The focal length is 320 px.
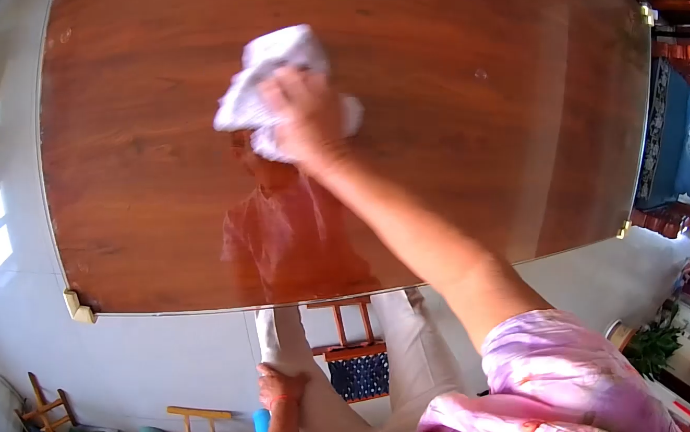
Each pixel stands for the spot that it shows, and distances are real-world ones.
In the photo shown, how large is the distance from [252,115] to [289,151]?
67mm

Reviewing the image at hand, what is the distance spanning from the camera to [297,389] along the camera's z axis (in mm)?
532

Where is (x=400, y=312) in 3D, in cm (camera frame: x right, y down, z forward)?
(12.4, 22.8, 72.4)

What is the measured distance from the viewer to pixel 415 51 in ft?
1.420

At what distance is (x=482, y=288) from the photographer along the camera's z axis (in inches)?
11.25

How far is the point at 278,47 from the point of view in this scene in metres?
0.349

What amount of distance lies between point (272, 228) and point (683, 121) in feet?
6.889

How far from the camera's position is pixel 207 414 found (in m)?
1.217

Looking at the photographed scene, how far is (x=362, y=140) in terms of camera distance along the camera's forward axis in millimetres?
459

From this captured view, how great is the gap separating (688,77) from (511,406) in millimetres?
2069

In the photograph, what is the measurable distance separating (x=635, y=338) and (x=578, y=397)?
324.8 cm

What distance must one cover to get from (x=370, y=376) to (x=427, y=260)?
79.5 cm

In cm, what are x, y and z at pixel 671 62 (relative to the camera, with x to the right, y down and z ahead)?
(149.7, -74.2, 76.5)

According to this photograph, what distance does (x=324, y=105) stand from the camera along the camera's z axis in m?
0.368

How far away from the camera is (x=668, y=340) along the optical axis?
5.277 feet

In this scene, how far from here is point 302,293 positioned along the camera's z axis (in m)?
0.781

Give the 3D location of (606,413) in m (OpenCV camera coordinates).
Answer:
(0.142, 0.121, 0.112)
